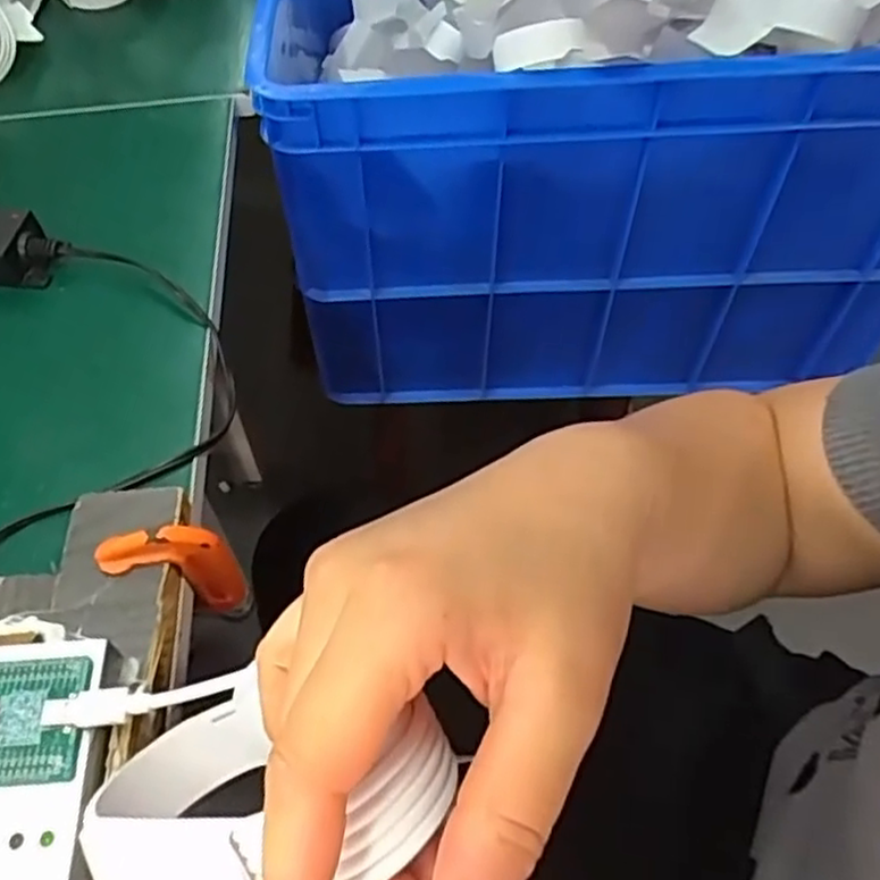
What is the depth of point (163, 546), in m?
0.347
